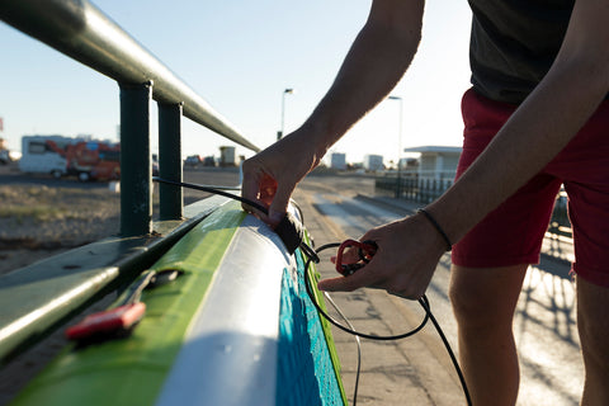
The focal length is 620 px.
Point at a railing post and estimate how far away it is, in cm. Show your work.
Position in the image: (136, 160)
Endpoints: (135, 85), (136, 235)
Apparent size = sqrt((136 - 135)^2 + (235 - 85)^2) = 150 px
Real size ≈ 25.0 cm
Depth = focal length * real size / apparent size = 620 * 25.0 / 150 = 103.3 cm
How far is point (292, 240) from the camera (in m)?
1.09
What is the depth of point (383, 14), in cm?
133.7
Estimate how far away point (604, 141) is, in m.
1.15
